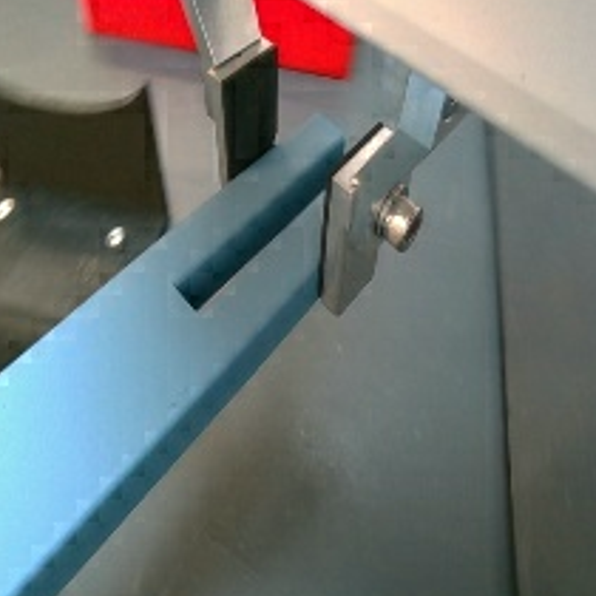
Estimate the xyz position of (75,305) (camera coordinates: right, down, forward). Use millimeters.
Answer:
(-126, 3, 243)

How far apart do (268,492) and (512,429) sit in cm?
12.3

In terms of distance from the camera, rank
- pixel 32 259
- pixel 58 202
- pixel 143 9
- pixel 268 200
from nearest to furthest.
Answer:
pixel 268 200 → pixel 32 259 → pixel 58 202 → pixel 143 9

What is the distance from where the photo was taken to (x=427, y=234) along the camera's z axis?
0.295 m

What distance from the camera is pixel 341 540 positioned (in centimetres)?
20.2

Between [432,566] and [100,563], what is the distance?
0.149 metres

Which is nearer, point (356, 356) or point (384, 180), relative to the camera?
point (384, 180)

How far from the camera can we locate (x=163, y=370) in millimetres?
116

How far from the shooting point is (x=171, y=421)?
11.1 centimetres

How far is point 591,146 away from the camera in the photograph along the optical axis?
0.202 ft

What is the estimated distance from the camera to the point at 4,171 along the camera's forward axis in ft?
0.918

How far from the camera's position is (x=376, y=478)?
0.710 ft

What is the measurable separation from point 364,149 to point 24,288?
8.49 inches

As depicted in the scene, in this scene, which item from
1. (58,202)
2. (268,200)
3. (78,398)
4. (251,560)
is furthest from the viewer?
(58,202)

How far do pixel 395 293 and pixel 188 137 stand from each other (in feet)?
0.569

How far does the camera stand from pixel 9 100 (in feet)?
0.801

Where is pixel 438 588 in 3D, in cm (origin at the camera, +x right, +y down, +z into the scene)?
(6.2, 9.7, 19.5)

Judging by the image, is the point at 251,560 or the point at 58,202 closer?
the point at 251,560

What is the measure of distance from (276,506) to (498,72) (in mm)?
175

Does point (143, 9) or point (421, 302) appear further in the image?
point (143, 9)

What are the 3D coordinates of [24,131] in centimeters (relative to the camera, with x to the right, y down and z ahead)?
(-16.4, -7.5, 25.6)

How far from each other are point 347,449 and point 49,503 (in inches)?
5.96

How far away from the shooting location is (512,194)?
295 mm
